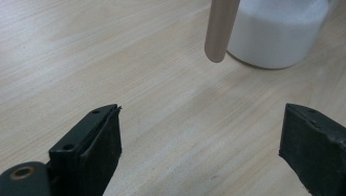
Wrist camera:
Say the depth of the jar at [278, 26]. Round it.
About 6 in
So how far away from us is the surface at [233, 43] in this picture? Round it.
About 7 in
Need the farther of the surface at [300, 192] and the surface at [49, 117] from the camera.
The surface at [49, 117]
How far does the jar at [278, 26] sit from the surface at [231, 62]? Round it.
About 2 in
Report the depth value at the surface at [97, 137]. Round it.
About 3 in
